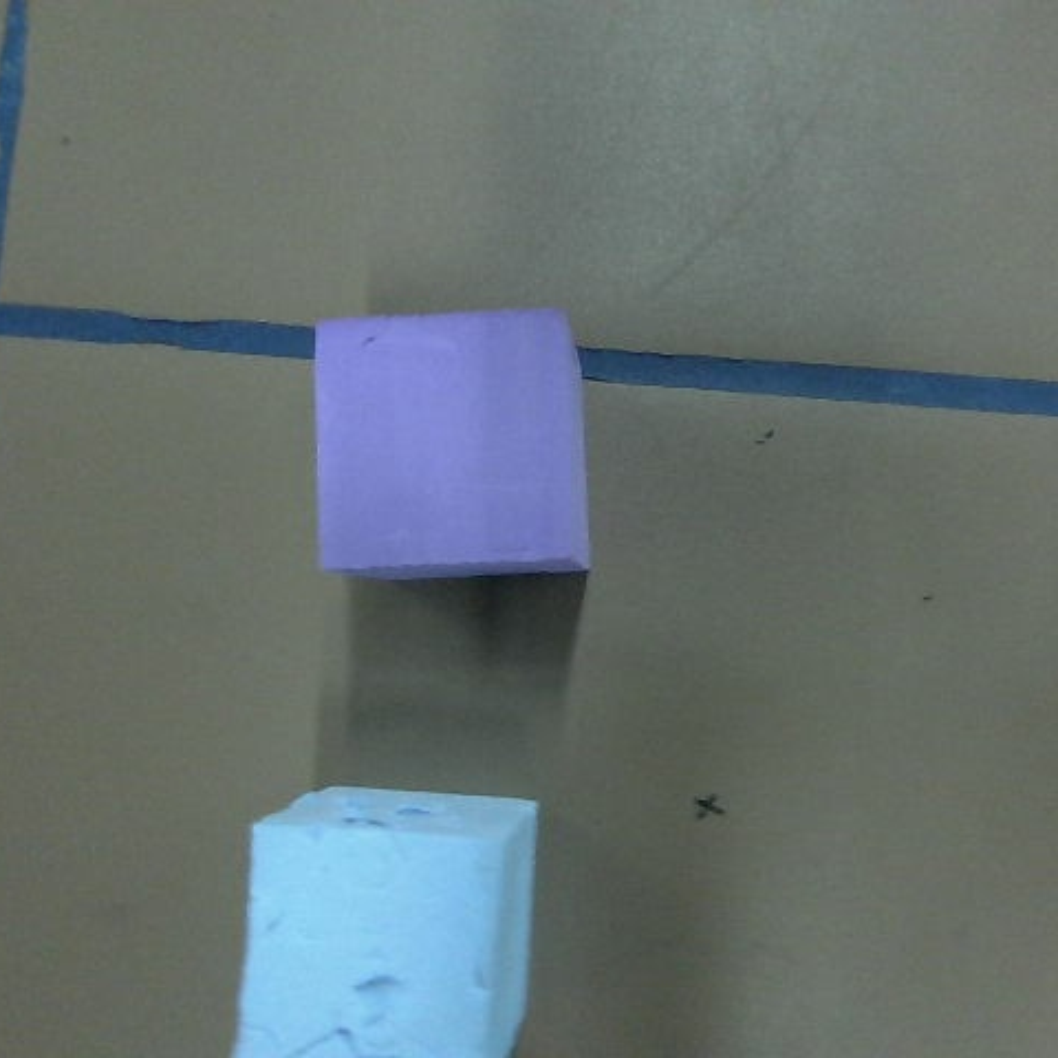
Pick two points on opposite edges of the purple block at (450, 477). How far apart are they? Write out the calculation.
Actual size ≈ 6.1 cm
Edge pixels: (444, 315), (455, 573)
Size in the image = √((455 − 444)² + (573 − 315)²) = 258 px
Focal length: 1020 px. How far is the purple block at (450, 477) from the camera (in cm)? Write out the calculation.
Depth = focal length × actual size ÷ size in the image = 1020 × 6.1 ÷ 258 = 24.1 cm
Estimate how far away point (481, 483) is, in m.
0.24
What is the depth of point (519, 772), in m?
0.29
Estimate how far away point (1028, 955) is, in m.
0.28
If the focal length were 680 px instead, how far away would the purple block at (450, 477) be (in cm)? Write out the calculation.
Depth = focal length × actual size ÷ size in the image = 680 × 6.1 ÷ 258 = 16.1 cm
